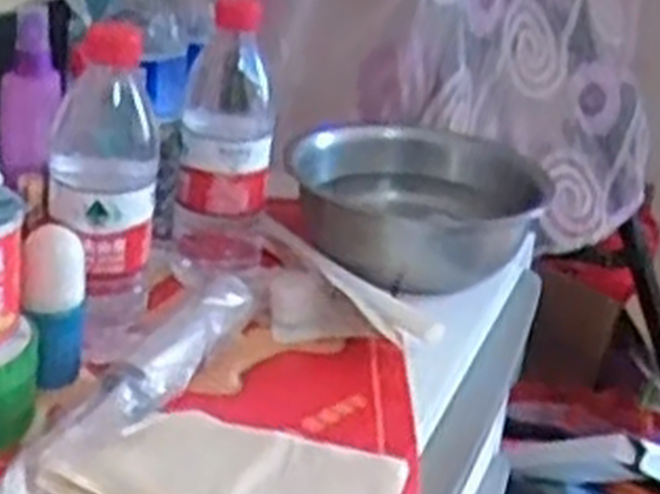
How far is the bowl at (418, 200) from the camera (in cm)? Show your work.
Edge pixels: (287, 168), (551, 187)
Real size ≈ 20.6 cm
Size in the image = √((551 - 287)² + (187 - 168)²) = 265 px
Focal length ≈ 1180 px
Depth = focal length × real size / size in the image = 1180 × 20.6 / 265 = 91.7 cm
